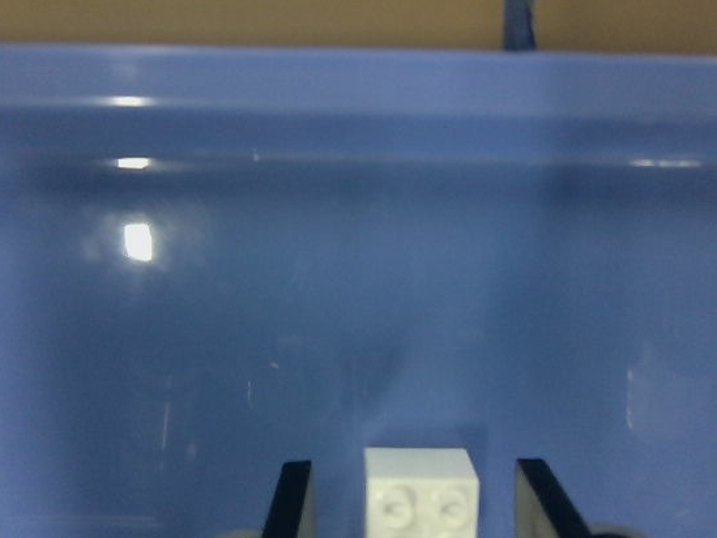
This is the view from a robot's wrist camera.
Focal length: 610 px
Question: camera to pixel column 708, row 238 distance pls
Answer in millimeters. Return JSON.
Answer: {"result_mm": 180}

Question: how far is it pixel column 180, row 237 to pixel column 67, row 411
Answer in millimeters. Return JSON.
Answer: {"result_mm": 66}

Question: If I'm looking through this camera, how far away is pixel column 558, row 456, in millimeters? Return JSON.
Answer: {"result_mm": 192}

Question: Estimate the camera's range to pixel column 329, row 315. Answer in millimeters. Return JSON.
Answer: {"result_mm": 182}

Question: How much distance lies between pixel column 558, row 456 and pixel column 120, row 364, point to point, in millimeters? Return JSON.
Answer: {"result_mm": 139}

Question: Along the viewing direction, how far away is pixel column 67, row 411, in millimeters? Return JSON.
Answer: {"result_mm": 186}

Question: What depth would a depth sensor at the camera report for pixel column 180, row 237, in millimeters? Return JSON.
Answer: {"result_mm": 177}

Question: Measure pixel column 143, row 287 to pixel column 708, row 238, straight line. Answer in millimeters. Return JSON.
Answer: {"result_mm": 169}

